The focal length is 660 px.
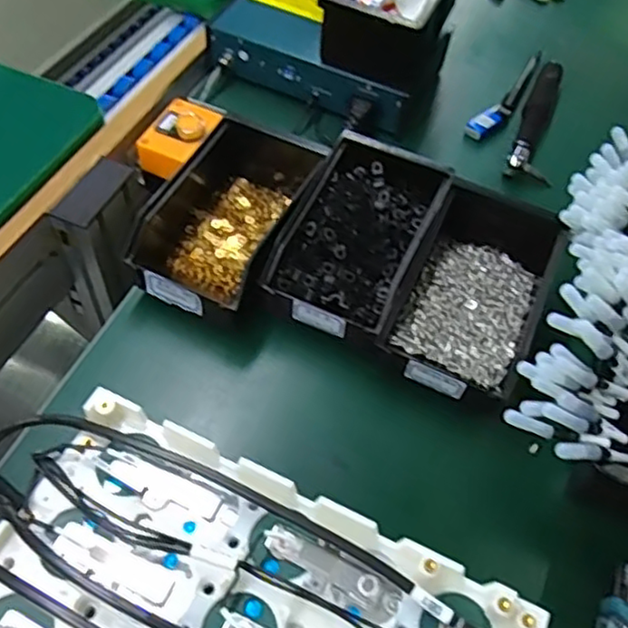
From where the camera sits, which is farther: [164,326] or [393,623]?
[164,326]

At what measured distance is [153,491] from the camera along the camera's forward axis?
1.042 ft

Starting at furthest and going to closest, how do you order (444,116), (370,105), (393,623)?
(444,116) > (370,105) > (393,623)

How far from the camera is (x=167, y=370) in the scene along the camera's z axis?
531 millimetres

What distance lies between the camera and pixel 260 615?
0.952ft

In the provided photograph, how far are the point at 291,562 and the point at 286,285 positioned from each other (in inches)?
10.31

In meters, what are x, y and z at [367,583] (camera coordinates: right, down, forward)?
(0.024, 0.121, 0.298)

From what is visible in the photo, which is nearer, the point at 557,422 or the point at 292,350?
the point at 557,422

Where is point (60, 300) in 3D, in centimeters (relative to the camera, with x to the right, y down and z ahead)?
(-25.2, -1.4, 64.6)

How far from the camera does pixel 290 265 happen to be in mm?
530

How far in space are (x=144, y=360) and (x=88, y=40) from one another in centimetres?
105.3

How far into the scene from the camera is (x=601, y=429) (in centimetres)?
41.3

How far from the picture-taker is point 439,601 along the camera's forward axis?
0.29 meters

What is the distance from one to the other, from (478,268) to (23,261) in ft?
1.27

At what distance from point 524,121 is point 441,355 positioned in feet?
1.15

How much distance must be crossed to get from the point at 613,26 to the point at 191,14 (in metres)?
0.57

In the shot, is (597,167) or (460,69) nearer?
(597,167)

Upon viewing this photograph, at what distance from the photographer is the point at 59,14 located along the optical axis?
2.18 m

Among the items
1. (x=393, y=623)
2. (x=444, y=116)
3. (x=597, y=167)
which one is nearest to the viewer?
(x=393, y=623)

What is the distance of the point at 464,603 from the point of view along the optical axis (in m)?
0.30

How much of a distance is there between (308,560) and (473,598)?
7.6cm

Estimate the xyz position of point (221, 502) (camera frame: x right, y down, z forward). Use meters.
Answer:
(-0.045, 0.092, 0.319)

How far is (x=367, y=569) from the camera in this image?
30.1cm
